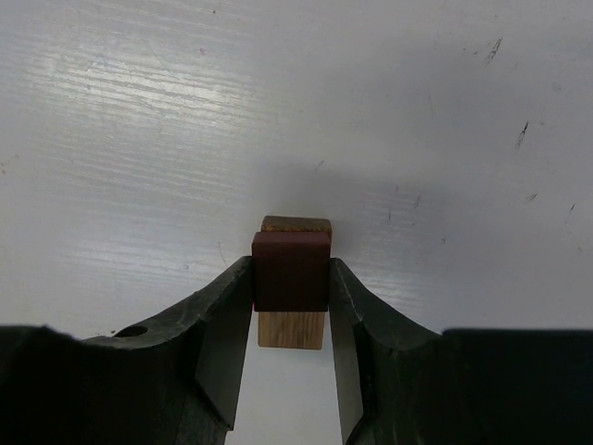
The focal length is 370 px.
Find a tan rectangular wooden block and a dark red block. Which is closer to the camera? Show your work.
Tan rectangular wooden block: pixel (281, 329), depth ≈ 16.2 cm
Dark red block: pixel (291, 260), depth ≈ 14.0 cm
Compare the depths: 14.0 < 16.2
Answer: dark red block
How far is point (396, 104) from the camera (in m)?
0.150
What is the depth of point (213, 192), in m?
0.161
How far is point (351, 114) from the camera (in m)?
0.151
